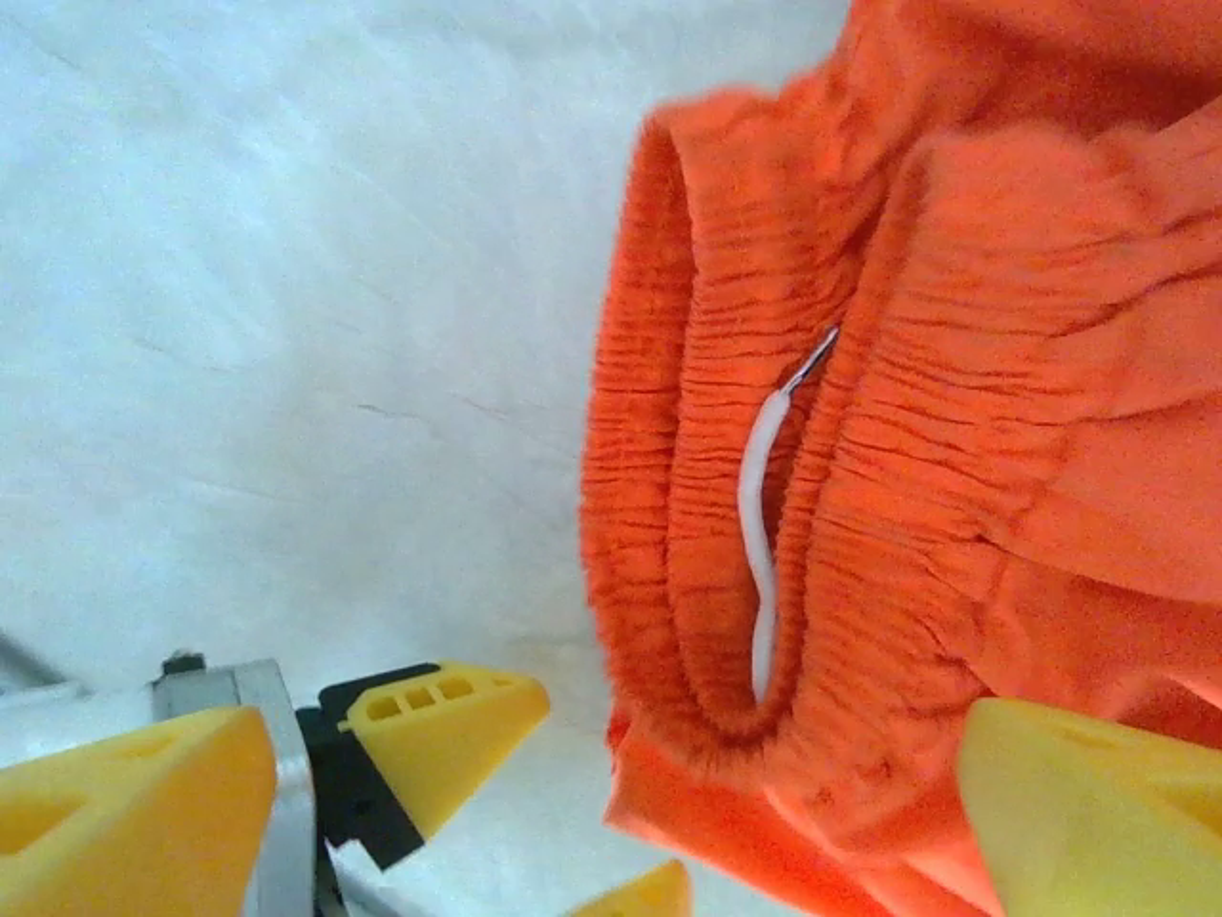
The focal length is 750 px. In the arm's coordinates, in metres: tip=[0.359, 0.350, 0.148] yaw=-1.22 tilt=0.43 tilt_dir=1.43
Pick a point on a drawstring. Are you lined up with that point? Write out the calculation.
Drawstring: at (770, 419)
Where the gripper would land: (763, 506)
Error right in the image ≈ 0.002 m
Error up in the image ≈ 0.022 m
Image right, in the arm's axes = (cos(yaw), sin(yaw)) = (cos(-1.22), sin(-1.22)) = (0.344, -0.939)
Image up, in the arm's axes = (-sin(yaw), cos(yaw)) = (0.939, 0.344)
Move = error right · image right + error up · image up = 0.002 · (0.344, -0.939) + 0.022 · (0.939, 0.344) = (0.021, 0.006) m
Goal = tip + move = (0.359, 0.350) + (0.021, 0.006) = (0.380, 0.356) m
Distance to move = √(0.021² + 0.006²) = 0.022 m
Lined up (within 0.02 m)? 0.022 ≥ 0.02, so no
